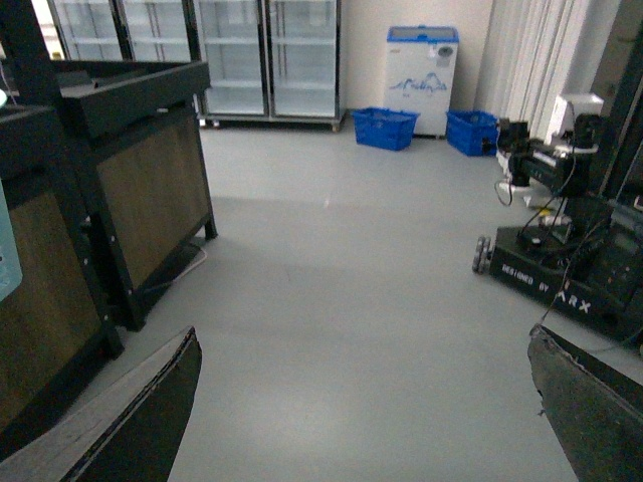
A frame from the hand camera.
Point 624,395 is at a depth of 2.9 inches.
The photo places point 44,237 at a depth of 33.9 inches.
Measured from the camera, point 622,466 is 2.9 inches away.
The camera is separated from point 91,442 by 2.5 inches.
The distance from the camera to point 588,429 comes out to 3.1 inches.
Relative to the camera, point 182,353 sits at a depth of 3.5 inches.
